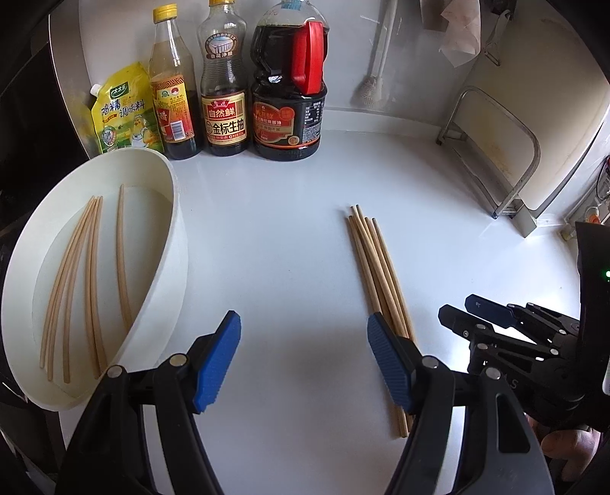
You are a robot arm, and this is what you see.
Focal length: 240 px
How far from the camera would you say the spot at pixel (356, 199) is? 28.4 cm
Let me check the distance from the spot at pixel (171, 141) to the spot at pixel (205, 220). 15.2 cm
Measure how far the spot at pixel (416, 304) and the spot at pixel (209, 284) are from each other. 20.8 cm
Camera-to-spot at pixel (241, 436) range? 14.3 cm
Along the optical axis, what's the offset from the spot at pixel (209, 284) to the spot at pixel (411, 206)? 8.0 cm
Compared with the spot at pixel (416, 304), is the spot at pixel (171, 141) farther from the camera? yes
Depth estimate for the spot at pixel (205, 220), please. 24.8 cm
